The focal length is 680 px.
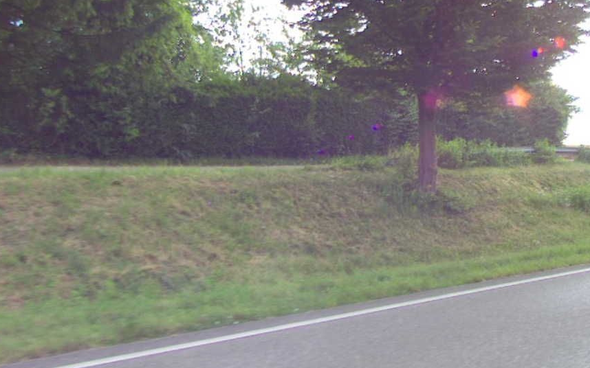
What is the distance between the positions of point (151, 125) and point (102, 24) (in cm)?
287

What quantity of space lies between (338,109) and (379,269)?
13601 millimetres

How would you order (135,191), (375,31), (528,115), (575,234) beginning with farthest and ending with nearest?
(528,115) > (575,234) > (375,31) > (135,191)

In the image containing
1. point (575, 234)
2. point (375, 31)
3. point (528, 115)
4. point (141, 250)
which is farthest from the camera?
point (528, 115)

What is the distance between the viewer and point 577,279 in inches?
389

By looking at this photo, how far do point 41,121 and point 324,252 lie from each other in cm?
740

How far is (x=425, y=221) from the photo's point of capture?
15684 mm

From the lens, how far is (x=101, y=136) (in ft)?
57.4

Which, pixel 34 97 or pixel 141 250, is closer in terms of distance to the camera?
pixel 141 250

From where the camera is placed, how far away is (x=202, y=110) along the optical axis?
780 inches

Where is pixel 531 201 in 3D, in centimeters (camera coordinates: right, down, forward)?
(676, 49, 2001)

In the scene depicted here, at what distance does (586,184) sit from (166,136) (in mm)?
13443

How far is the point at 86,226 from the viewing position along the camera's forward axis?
1020cm

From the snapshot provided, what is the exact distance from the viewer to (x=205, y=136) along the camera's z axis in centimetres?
1993

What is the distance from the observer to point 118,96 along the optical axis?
17.8 m

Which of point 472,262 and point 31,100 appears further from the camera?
point 31,100

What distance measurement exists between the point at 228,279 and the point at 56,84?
8835 mm

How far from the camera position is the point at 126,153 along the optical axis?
1812 centimetres

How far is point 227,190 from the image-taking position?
516 inches

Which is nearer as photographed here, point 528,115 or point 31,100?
point 31,100

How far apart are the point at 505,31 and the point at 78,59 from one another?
1017 centimetres

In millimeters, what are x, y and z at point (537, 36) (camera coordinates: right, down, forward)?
(5105, -3015, 14698)

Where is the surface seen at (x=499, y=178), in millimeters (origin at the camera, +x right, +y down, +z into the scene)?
(5930, -157, 20269)
